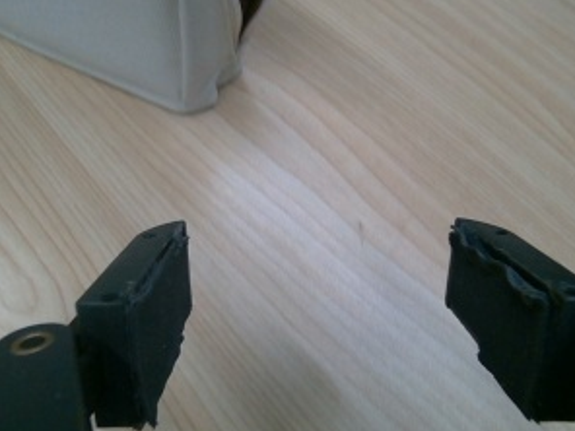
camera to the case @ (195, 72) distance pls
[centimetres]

15.8 cm

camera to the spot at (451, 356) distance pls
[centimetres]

14.9 cm

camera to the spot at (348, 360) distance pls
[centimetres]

14.1 cm

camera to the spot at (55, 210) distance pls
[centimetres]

14.7 cm

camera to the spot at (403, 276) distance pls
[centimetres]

15.9 cm

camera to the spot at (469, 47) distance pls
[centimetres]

23.3 cm

